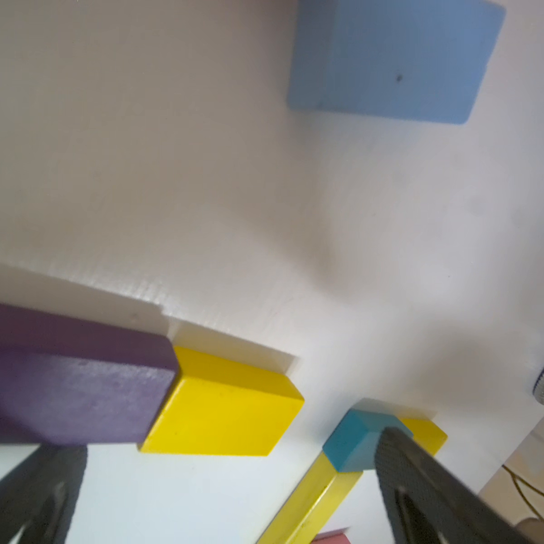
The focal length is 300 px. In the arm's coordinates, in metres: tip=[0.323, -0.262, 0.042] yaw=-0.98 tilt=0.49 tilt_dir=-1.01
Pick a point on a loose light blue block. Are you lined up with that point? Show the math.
Loose light blue block: pixel (389, 60)
Going straight down, the gripper lands at: (217, 417)
Offset right in the picture ~ 0.048 m
Offset up in the picture ~ 0.097 m
Picture right, in the arm's axes = (cos(yaw), sin(yaw)) = (cos(-0.98), sin(-0.98)) = (0.557, -0.830)
Picture up, in the arm's axes = (-sin(yaw), cos(yaw)) = (0.830, 0.557)
Move = offset right * picture right + offset up * picture up = 0.048 * (0.557, -0.830) + 0.097 * (0.830, 0.557) = (0.107, 0.014) m
New position = tip + move = (0.323, -0.262) + (0.107, 0.014) = (0.430, -0.248) m
Distance to move = sqrt(0.107**2 + 0.014**2) = 0.108 m
Lined up (within 0.02 m)? 0.108 >= 0.02, so no
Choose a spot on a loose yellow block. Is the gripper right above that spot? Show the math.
Loose yellow block: pixel (220, 410)
Going straight down, the gripper lands at: (217, 417)
Offset right in the picture ~ 0.001 m
Offset up in the picture ~ 0.003 m
Picture right, in the arm's axes = (cos(yaw), sin(yaw)) = (cos(-0.98), sin(-0.98)) = (0.557, -0.830)
Picture up, in the arm's axes = (-sin(yaw), cos(yaw)) = (0.830, 0.557)
Move = offset right * picture right + offset up * picture up = 0.001 * (0.557, -0.830) + 0.003 * (0.830, 0.557) = (0.003, 0.001) m
New position = tip + move = (0.323, -0.262) + (0.003, 0.001) = (0.326, -0.261) m
Distance to move = sqrt(0.003**2 + 0.001**2) = 0.003 m
Lined up (within 0.02 m)? 0.003 < 0.02, so yes
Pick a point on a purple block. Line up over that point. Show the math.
Purple block: pixel (22, 381)
Going straight down, the gripper lands at: (217, 417)
Offset right in the picture ~ -0.047 m
Offset up in the picture ~ 0.035 m
Picture right, in the arm's axes = (cos(yaw), sin(yaw)) = (cos(-0.98), sin(-0.98)) = (0.557, -0.830)
Picture up, in the arm's axes = (-sin(yaw), cos(yaw)) = (0.830, 0.557)
Move = offset right * picture right + offset up * picture up = -0.047 * (0.557, -0.830) + 0.035 * (0.830, 0.557) = (0.003, 0.059) m
New position = tip + move = (0.323, -0.262) + (0.003, 0.059) = (0.326, -0.203) m
Distance to move = sqrt(0.003**2 + 0.059**2) = 0.059 m
Lined up already (within 0.02 m)? 0.059 >= 0.02, so no
